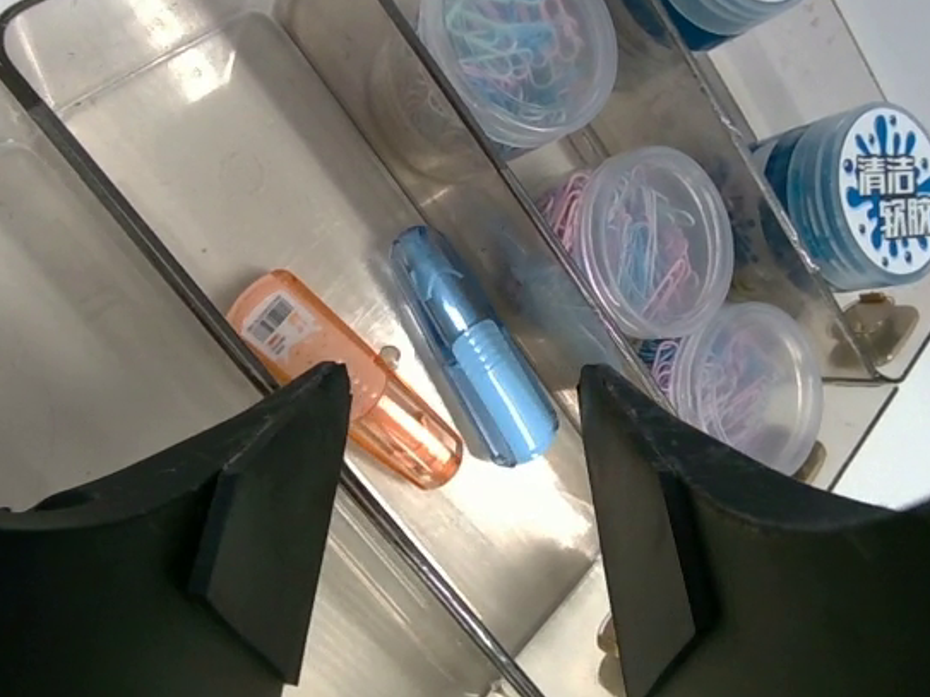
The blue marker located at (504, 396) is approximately 24 mm in width.
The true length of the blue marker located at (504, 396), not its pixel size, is 83 mm.
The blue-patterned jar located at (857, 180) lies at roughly 220 mm from the camera.
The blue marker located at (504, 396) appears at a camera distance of 214 mm.
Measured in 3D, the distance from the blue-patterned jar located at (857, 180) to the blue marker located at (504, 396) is 136 mm.
